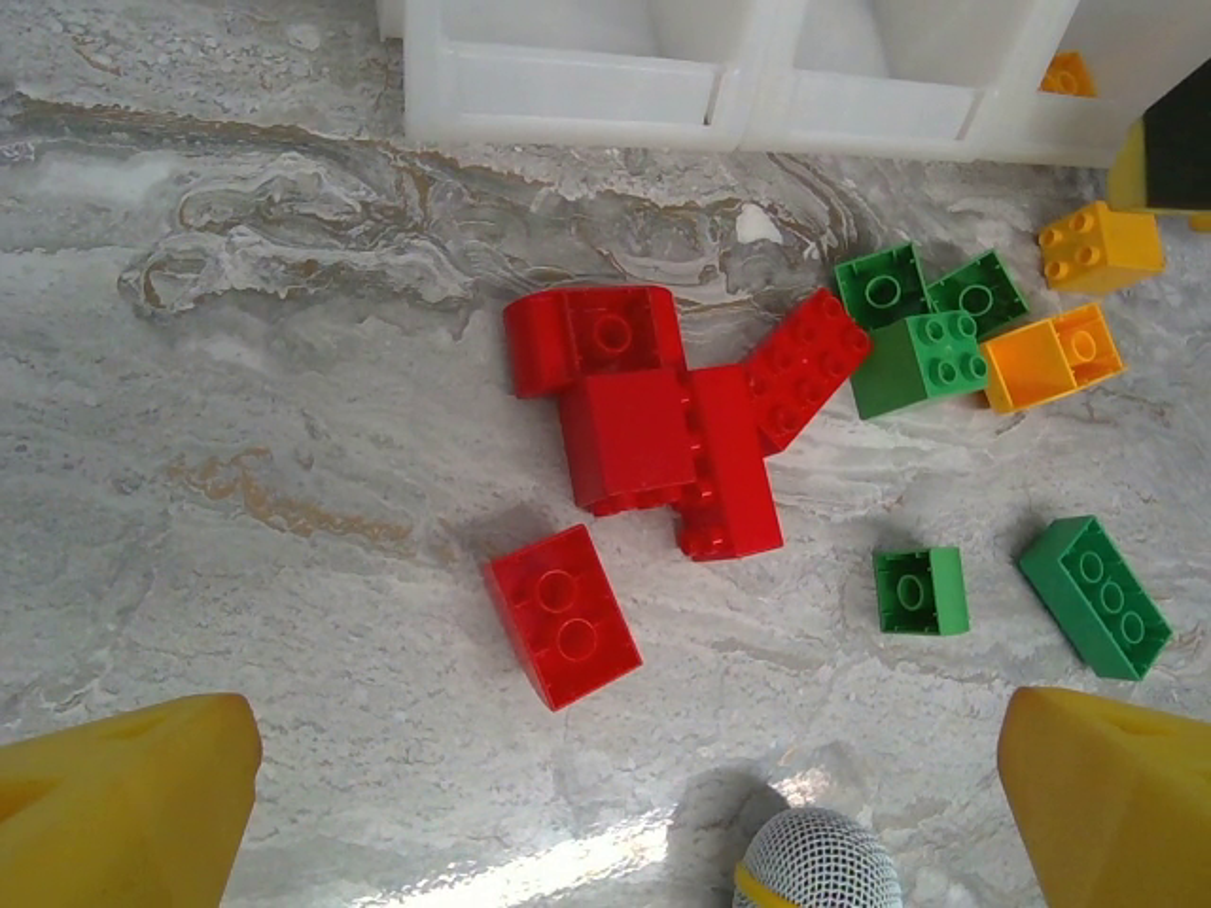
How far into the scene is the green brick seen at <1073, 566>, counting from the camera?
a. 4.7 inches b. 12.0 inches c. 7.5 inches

b

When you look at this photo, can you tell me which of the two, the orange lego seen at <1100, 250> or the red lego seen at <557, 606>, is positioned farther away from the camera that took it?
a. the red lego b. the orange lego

b

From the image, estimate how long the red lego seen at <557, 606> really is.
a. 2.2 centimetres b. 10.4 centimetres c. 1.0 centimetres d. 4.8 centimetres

d

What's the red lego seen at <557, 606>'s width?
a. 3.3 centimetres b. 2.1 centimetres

a

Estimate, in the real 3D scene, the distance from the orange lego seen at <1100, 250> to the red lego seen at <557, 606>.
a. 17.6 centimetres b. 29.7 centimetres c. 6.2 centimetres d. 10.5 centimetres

b

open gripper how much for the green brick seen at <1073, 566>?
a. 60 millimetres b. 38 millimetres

b

